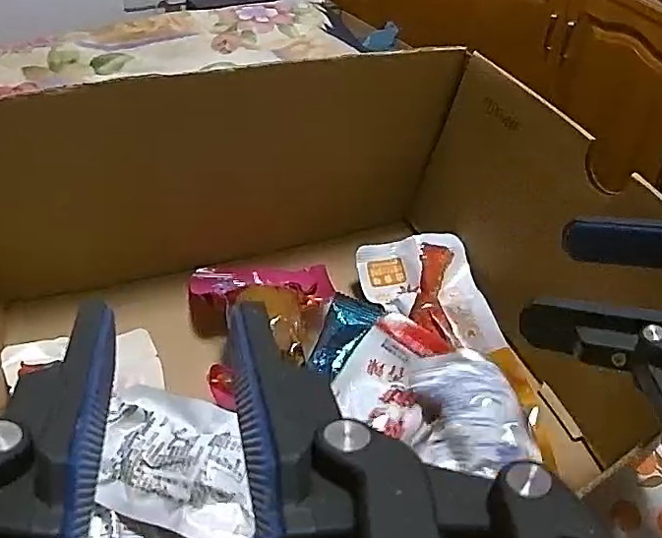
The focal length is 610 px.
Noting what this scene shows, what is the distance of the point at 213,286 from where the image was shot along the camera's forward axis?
1.026 ft

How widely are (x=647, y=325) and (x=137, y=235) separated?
245mm

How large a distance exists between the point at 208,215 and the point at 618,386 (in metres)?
0.23

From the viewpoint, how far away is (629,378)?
0.27 metres

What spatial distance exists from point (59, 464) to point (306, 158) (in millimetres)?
272

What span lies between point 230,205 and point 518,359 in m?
0.19

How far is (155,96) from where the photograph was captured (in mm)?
262

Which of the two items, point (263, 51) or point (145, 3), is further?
point (145, 3)

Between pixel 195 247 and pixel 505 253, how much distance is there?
17.6 centimetres

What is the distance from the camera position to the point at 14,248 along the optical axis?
274mm

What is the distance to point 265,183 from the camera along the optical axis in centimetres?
32.6

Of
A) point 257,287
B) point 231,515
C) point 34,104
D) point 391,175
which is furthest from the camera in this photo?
point 391,175

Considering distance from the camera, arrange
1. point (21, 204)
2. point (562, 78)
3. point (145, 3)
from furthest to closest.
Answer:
point (145, 3) > point (562, 78) > point (21, 204)

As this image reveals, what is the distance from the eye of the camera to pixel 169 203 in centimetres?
30.3

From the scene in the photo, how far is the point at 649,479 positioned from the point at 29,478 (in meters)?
0.32

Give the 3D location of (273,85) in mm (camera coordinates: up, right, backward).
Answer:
(91, -27, -290)

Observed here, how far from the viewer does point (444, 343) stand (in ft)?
0.97

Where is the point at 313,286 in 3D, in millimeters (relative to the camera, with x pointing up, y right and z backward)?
(-10, -10, -334)

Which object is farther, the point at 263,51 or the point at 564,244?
the point at 263,51

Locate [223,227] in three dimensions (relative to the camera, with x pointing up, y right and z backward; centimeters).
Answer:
(2.3, -5.9, -33.1)

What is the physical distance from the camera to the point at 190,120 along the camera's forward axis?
0.28 meters

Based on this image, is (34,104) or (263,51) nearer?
(34,104)

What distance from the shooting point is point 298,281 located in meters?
0.34
